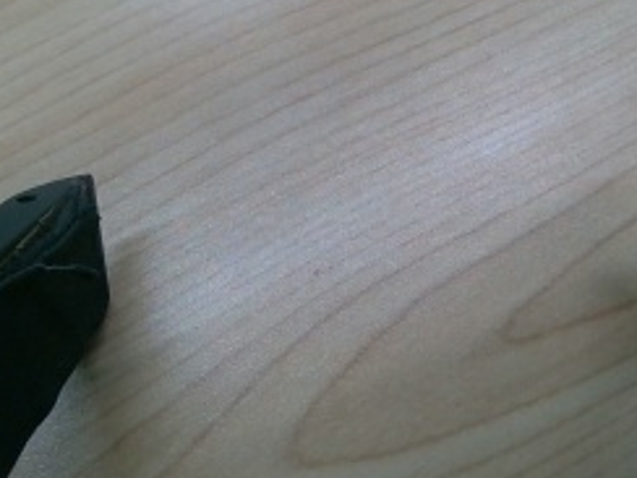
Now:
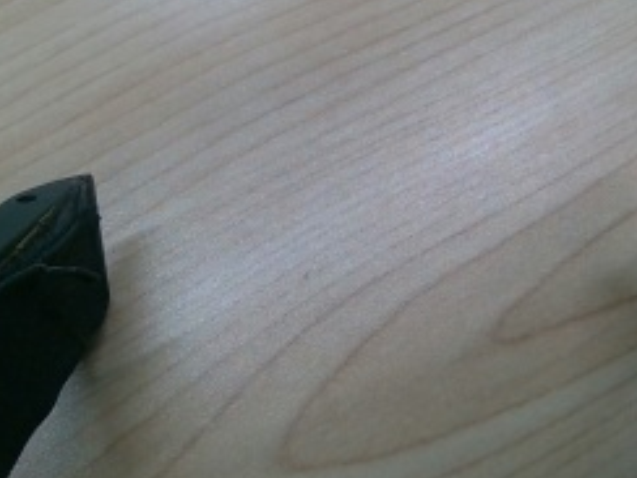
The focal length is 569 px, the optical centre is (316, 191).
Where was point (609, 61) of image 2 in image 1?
[621, 62]
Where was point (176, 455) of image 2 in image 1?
[186, 449]
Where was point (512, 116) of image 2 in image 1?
[524, 116]
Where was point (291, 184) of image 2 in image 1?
[302, 180]
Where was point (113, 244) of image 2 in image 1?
[124, 239]
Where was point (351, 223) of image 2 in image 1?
[362, 220]
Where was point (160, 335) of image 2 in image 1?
[170, 330]
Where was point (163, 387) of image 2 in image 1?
[173, 381]
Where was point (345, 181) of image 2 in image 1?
[357, 179]
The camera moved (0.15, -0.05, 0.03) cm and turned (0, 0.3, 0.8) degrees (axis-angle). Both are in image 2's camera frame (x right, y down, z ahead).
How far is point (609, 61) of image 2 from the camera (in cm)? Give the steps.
Same point in image 1: (621, 62)
Lens distortion: small
Without the rotation = (621, 62) rotated by (0, -0.3, -0.8) degrees = (615, 58)
Shift in x = 615 - 609 = 6 px, too small to triangulate
Estimated depth ~ 11.7 cm
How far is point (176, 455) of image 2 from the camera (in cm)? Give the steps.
Same point in image 1: (186, 449)
Lens distortion: small
Without the rotation = (186, 449) rotated by (0, -0.3, -0.8) degrees = (186, 451)
Shift in x = 186 - 176 = 10 px
Pixels from centre = 186 - 316 = -130 px
Depth = (focal length * move right - pixels from centre * move ahead) / shift = (569 * 0.15 - (-130) * 0.03) / 10 = (85.35 - (-3.9)) / 10 = 89.25 / 10 = 8.9 cm
